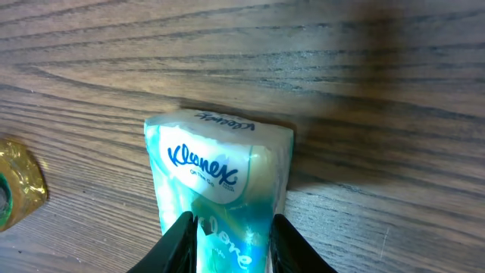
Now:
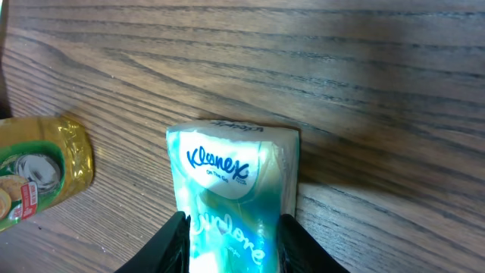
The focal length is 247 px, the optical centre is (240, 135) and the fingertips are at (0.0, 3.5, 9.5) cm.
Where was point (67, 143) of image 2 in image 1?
[10, 165]
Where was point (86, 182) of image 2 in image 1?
[41, 198]
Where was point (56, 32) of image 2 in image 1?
out of view
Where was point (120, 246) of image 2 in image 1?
[90, 253]
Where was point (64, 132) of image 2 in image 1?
[6, 155]
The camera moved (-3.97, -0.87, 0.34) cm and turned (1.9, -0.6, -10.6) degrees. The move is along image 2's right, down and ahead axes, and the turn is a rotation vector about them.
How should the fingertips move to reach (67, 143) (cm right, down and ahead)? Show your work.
Same point in image 1: (10, 165)
Lens distortion: small
Without the rotation = (10, 165) rotated by (-1.9, 0.6, 10.6) degrees = (12, 131)
Shift in x = 12 - 67 = -55 px
Pixels from centre = 12 - 240 = -228 px
Depth = (focal length · move right - pixels from centre · move ahead) / shift = (247 · (-3.97) - (-228) · 0.34) / (-55) = (-980.59 - (-77.52)) / (-55) = -903.07 / (-55) = 16.4 cm
Right of the camera = (x - centre x) · depth / focal length = (67 - 240) · 16.4 / 247 = -11.5 cm
Down from the camera = (y - centre y) · depth / focal length = (143 - 135) · 16.4 / 247 = 0.5 cm
Offset = (right, down, depth) - fingertips = (-11.5, 0.5, 16.4) - (0.0, 3.5, 9.5) = (-11.5, -3.0, 6.9) cm
Between the fingers? no
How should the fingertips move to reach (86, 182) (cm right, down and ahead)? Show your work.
Same point in image 1: (41, 198)
Lens distortion: small
Without the rotation = (41, 198) rotated by (-1.9, 0.6, 10.6) degrees = (35, 169)
Shift in x = 35 - 86 = -51 px
Pixels from centre = 35 - 240 = -205 px
Depth = (focal length · move right - pixels from centre · move ahead) / shift = (247 · (-3.97) - (-205) · 0.34) / (-51) = (-980.59 - (-69.7)) / (-51) = -910.89 / (-51) = 17.9 cm
Right of the camera = (x - centre x) · depth / focal length = (86 - 240) · 17.9 / 247 = -11.2 cm
Down from the camera = (y - centre y) · depth / focal length = (182 - 135) · 17.9 / 247 = 3.4 cm
Offset = (right, down, depth) - fingertips = (-11.2, 3.4, 17.9) - (0.0, 3.5, 9.5) = (-11.2, -0.1, 8.4) cm
Between the fingers? no
